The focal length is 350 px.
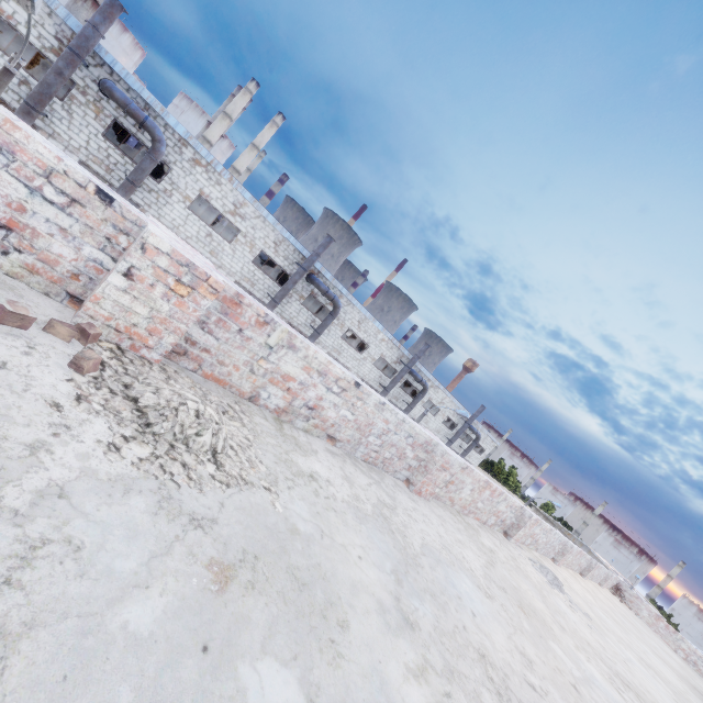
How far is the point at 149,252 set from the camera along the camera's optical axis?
2.32 metres

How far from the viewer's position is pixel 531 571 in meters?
6.89

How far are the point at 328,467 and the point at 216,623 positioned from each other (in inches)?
87.7

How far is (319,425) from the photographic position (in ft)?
13.1

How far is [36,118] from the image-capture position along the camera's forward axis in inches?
572

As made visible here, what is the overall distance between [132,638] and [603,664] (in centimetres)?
699

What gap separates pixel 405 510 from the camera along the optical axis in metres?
4.25

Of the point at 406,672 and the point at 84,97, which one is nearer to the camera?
the point at 406,672

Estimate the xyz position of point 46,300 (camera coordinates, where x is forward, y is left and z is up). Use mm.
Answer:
(2305, 1999, 335)

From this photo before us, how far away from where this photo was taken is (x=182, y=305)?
8.41 ft

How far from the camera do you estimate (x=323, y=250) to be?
22484mm

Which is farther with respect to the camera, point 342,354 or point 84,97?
point 342,354

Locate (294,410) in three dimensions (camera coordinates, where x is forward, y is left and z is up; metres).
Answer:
(3.73, 0.60, -0.62)

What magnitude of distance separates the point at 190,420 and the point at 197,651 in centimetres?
122

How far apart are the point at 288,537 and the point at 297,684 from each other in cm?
77

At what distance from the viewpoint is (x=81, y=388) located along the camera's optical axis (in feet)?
6.10

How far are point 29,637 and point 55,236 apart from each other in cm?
222

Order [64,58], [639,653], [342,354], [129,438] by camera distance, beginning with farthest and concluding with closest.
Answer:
[342,354], [64,58], [639,653], [129,438]

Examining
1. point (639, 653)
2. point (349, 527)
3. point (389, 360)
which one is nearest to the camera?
point (349, 527)

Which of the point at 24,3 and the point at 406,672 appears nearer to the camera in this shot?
the point at 406,672

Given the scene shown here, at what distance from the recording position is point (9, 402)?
1477mm

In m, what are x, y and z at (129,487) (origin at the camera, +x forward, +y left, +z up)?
(1.57, 0.99, -0.61)

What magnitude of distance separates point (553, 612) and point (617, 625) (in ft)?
22.9
